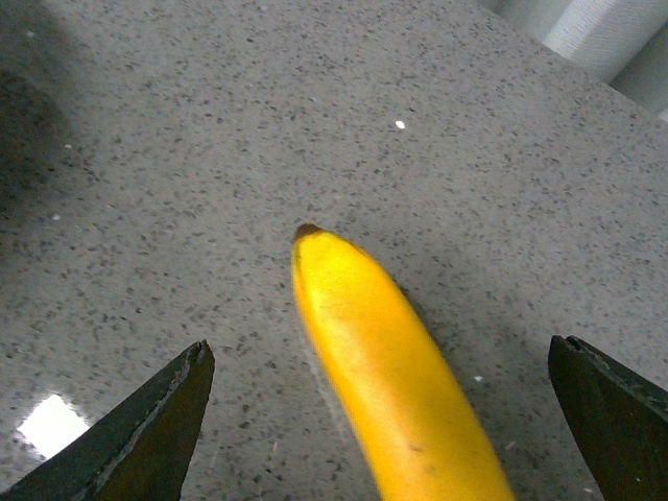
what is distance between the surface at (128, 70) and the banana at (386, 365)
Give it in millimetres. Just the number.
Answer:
179
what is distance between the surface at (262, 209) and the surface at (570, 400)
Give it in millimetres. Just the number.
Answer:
124
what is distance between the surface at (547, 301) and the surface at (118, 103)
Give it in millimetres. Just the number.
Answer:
202
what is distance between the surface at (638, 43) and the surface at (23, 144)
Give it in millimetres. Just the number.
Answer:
294
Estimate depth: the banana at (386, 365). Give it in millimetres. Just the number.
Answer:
114
